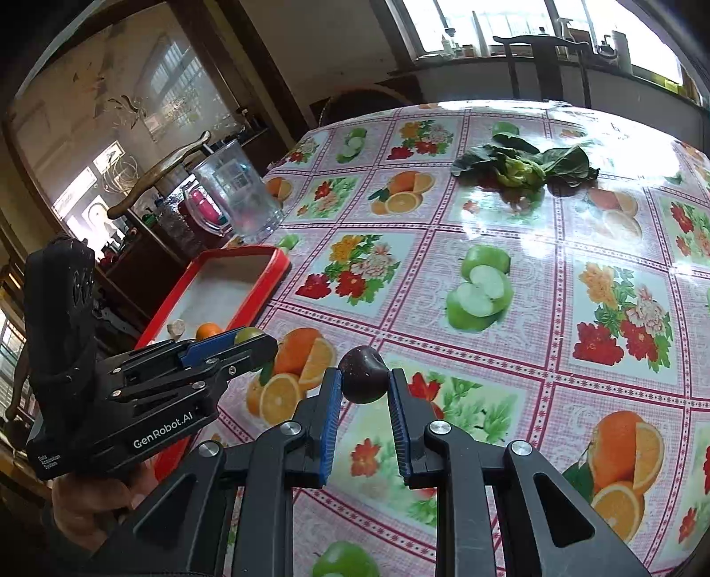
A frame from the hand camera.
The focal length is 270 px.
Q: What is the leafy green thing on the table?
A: A leafy green vegetable
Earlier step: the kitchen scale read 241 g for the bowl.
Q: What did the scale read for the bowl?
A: The scale read 241 g for the bowl.
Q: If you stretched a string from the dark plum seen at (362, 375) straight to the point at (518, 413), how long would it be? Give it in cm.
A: 9.6 cm
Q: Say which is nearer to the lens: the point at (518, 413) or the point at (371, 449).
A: The point at (518, 413)
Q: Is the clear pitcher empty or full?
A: Empty
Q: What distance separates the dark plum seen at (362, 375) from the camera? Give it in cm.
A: 12.2 cm
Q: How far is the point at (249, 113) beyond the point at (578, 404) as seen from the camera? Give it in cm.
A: 110.5 cm
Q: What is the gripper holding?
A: A small, dark, round fruit
